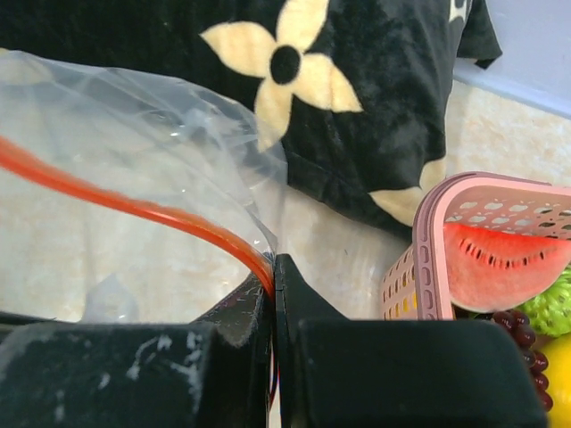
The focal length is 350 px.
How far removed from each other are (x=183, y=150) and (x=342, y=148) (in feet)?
0.638

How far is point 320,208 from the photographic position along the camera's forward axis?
0.429 metres

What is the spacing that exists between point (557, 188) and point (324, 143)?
0.194m

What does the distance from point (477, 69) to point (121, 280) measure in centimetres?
59.1

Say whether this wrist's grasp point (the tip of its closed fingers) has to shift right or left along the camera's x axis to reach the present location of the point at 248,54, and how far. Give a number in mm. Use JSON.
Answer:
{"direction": "left", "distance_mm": 30}

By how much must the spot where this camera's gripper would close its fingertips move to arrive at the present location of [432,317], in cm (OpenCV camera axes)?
(9.3, 4.2, 6.3)

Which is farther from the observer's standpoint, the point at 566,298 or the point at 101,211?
the point at 101,211

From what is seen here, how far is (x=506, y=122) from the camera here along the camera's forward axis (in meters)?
0.521

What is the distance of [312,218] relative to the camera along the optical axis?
0.423 m

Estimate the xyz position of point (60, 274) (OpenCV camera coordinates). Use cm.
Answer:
(-23.9, 6.1, 36.7)

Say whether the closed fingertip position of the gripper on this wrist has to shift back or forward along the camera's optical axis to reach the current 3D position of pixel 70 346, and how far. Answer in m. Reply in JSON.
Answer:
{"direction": "back", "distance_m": 0.116}

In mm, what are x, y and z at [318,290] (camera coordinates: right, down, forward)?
(36, 81, 388)

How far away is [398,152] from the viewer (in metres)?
0.332

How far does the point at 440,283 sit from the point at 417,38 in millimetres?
238

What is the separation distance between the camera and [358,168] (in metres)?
0.345

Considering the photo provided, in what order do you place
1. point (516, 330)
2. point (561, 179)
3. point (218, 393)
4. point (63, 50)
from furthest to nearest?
point (561, 179) → point (63, 50) → point (516, 330) → point (218, 393)

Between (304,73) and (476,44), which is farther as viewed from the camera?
(476,44)

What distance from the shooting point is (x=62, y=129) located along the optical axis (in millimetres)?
414

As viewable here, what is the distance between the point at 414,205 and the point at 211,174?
9.07 inches

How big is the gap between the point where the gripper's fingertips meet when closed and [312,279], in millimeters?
251

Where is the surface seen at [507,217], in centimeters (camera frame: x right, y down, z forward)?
(18.9, 0.0, 29.5)

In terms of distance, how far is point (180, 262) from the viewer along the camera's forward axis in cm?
38.5

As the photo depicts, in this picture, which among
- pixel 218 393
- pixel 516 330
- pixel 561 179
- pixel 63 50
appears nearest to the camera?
pixel 218 393

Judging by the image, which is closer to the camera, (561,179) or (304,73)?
(304,73)

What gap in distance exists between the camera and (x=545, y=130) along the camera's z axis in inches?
20.57

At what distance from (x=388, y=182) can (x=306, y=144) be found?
0.090 m

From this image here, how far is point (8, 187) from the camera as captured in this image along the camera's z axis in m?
0.401
